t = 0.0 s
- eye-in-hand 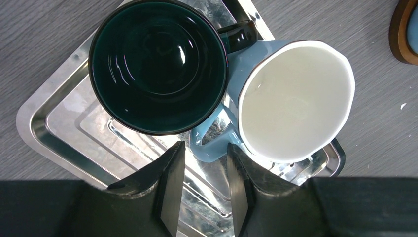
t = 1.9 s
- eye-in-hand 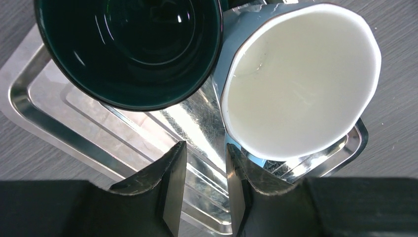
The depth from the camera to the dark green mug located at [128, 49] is 17.7 centimetres.
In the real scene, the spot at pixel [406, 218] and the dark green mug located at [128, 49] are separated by 19.0 centimetres, point to point.
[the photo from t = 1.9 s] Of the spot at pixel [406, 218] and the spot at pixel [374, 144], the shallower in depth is the spot at pixel [406, 218].
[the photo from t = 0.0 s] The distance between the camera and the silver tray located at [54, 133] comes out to 22.3 centimetres.
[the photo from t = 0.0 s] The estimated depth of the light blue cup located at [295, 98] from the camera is 15.8 centimetres.
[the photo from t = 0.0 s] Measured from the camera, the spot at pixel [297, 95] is 15.7 centimetres away.
